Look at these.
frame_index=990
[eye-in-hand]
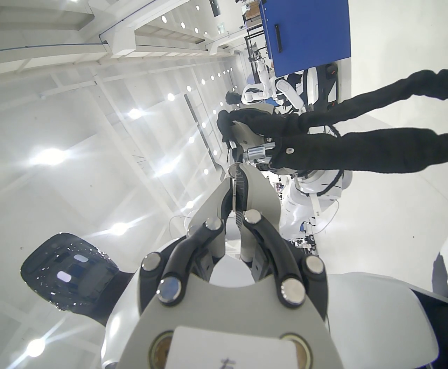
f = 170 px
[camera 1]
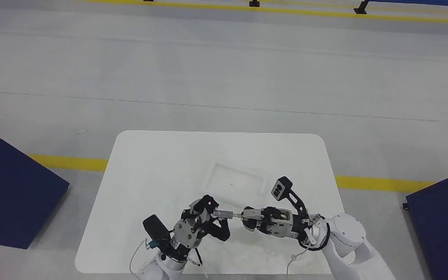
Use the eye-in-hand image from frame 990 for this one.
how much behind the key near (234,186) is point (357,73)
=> About 0.349 m
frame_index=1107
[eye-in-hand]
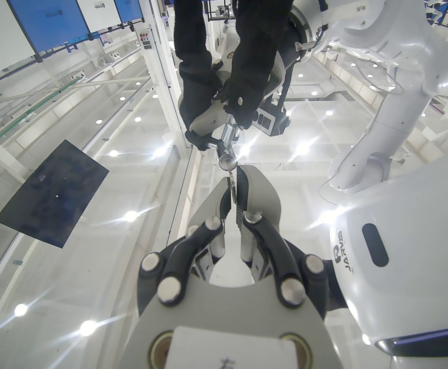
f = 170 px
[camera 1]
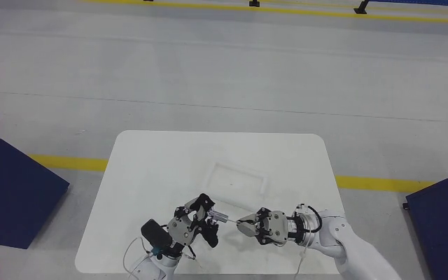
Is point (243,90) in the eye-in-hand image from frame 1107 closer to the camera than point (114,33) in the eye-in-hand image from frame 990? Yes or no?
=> Yes
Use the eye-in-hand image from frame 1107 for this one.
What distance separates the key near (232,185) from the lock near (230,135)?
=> About 0.069 m
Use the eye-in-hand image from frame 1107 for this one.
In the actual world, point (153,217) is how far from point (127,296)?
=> About 1.489 m
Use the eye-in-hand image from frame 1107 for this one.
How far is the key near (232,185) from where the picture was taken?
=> About 0.131 m
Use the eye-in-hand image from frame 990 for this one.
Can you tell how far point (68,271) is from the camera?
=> About 0.406 m
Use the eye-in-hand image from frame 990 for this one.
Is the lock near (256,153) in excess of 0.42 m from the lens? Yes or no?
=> No
